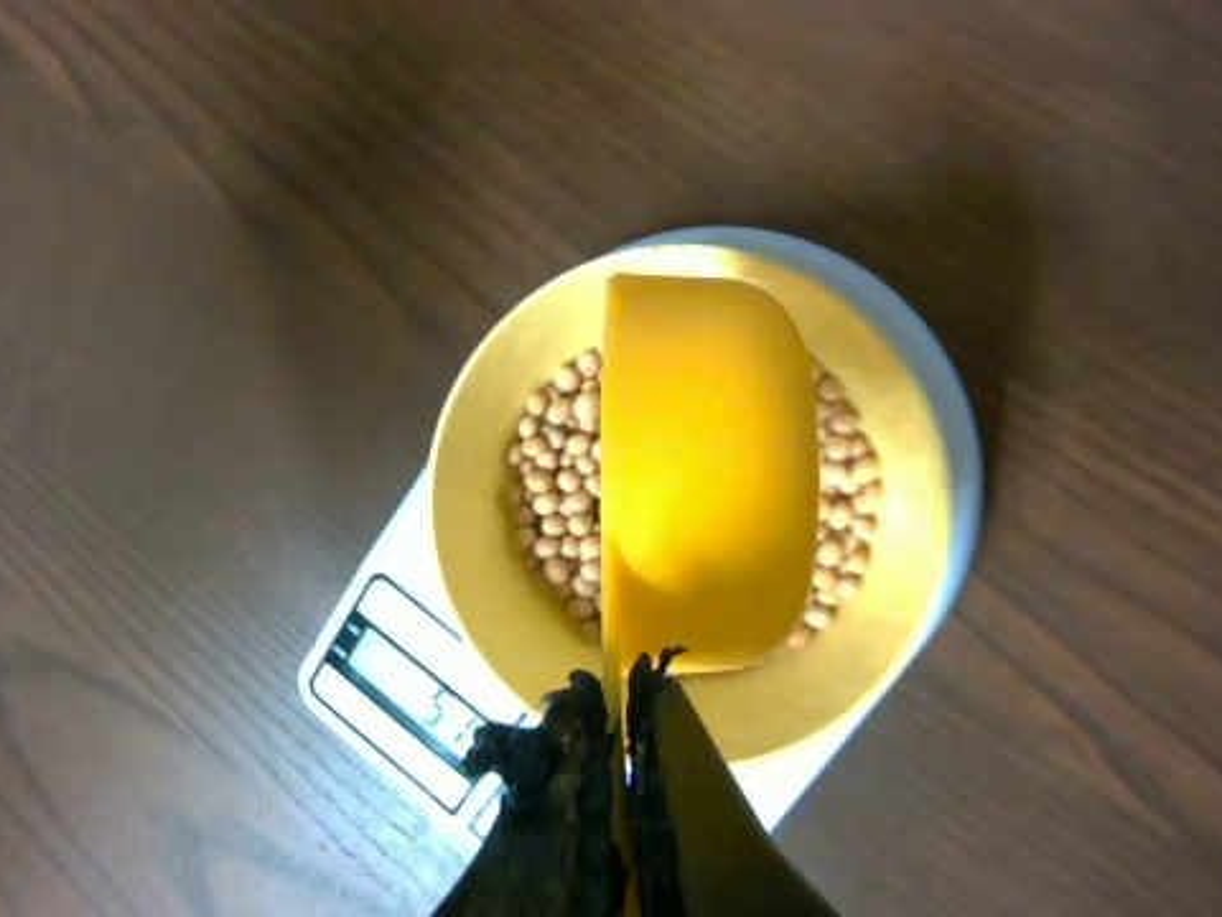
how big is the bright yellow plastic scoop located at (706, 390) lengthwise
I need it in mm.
58
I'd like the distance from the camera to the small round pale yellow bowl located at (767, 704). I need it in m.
0.201
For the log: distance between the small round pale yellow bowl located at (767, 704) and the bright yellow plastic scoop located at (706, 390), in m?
0.113
